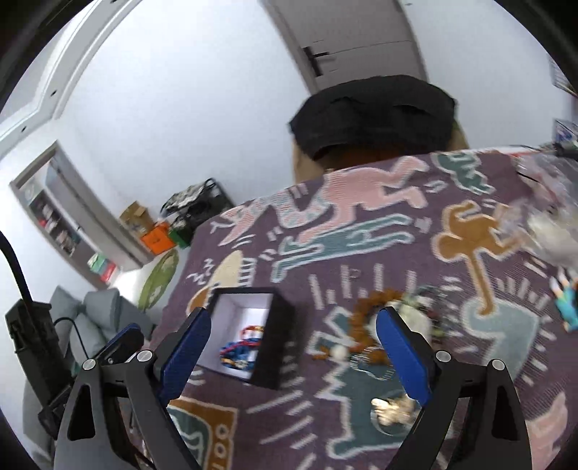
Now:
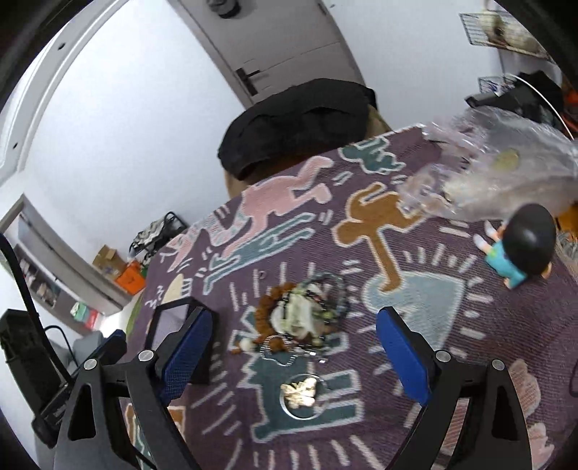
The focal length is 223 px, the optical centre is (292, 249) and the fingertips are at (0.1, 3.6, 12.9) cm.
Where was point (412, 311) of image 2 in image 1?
[502, 338]
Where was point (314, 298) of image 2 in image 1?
[426, 312]
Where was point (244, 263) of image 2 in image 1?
[328, 255]
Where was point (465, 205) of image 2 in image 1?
[547, 247]
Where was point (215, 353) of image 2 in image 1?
[287, 355]
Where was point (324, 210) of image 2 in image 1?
[420, 216]
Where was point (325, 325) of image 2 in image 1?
[433, 342]
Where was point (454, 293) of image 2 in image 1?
[532, 327]
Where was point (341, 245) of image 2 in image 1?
[440, 259]
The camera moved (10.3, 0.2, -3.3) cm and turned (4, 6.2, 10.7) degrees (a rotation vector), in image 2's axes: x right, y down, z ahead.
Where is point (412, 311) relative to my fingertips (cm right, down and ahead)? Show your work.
Same point in image 1: (502, 338)
Lens distortion: too large to triangulate
Depth: about 19.7 cm
Right of the camera: about 12.2 cm
Down from the camera: about 6.4 cm
From the fingertips = (right, down, depth) - fingertips = (12.2, 6.4, 19.7) - (0.1, 3.6, 12.9) = (12.1, 2.8, 6.8) cm
Between the fingers? no
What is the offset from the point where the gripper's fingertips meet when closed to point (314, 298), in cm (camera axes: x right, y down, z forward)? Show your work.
Same point in image 1: (426, 312)
Lens distortion: too large to triangulate
Depth: about 23.4 cm
Right of the camera: about 2.3 cm
Down from the camera: about 5.3 cm
From the fingertips = (right, down, depth) - fingertips = (2.3, 5.3, 23.4) - (0.1, 3.6, 12.9) = (2.2, 1.7, 10.5) cm
Between the fingers? no
